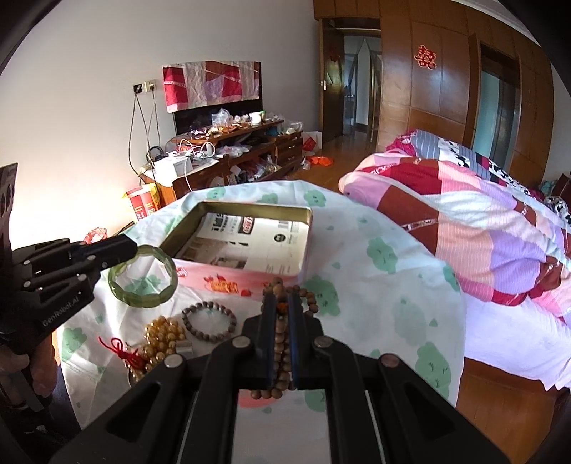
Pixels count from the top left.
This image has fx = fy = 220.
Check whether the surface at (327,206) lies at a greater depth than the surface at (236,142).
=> nope
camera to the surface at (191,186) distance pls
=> 1181 mm
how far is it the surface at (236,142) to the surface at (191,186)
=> 640 mm
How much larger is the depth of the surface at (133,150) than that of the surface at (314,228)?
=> 772 mm
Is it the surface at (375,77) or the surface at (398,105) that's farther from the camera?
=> the surface at (375,77)
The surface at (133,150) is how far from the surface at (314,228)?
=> 1423 mm
